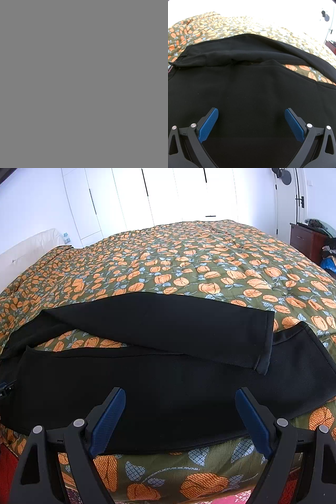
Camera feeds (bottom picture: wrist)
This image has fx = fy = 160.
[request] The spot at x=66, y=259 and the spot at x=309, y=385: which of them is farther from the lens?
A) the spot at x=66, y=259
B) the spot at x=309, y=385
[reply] A
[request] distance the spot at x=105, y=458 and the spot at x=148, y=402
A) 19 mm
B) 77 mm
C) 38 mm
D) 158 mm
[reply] B
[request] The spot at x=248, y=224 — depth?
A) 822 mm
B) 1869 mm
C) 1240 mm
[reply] B
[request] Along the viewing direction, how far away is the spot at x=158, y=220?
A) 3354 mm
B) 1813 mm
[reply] B
